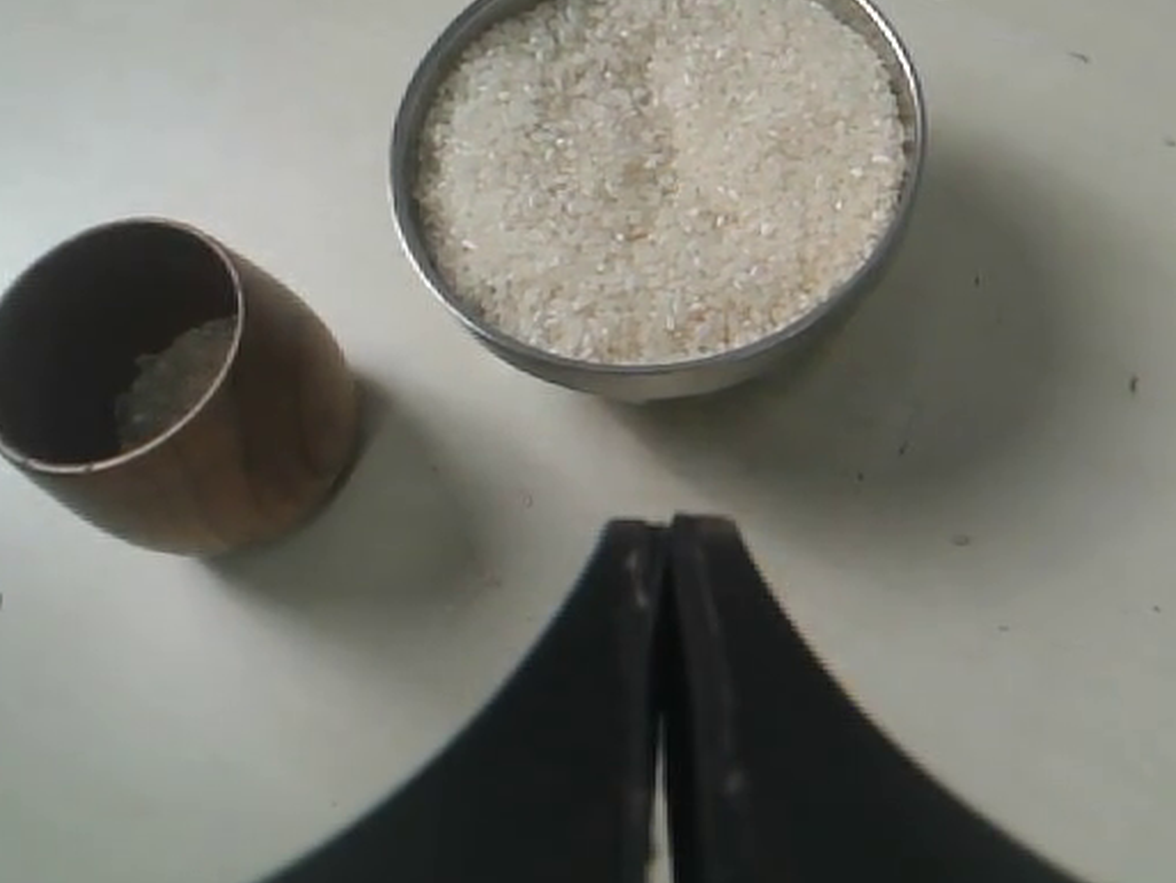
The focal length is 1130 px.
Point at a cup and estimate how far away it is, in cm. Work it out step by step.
Location: (246, 464)
Endpoints: (15, 281), (323, 501)
Size in pixels = sqrt((323 - 15)^2 + (501 - 281)^2) = 379 px
Real size: about 9.1 cm
Distance = focal length * real size / size in pixels = 1130 * 9.1 / 379 = 27.1 cm
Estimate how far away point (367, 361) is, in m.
0.341
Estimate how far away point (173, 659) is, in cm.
30.6
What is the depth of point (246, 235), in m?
0.367
